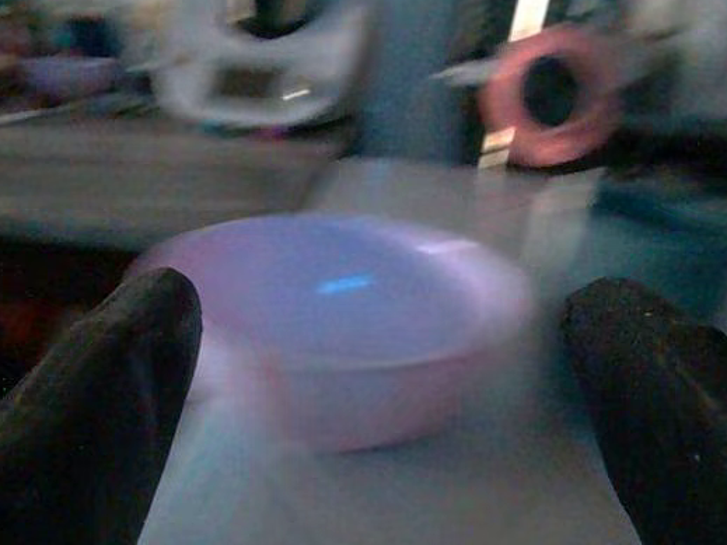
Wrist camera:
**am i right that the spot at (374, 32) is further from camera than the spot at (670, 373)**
Yes

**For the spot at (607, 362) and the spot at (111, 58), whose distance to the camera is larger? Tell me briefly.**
My answer is the spot at (111, 58).

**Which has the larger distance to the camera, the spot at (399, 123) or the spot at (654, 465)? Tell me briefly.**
It's the spot at (399, 123).

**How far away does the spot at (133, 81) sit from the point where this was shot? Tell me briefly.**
39.6 in or so.

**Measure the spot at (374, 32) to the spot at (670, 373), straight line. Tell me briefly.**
~33.2 in

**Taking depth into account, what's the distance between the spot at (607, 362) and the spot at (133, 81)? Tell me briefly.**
Close to 42.7 in.

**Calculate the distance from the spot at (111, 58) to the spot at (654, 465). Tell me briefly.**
The distance is about 47.1 in.

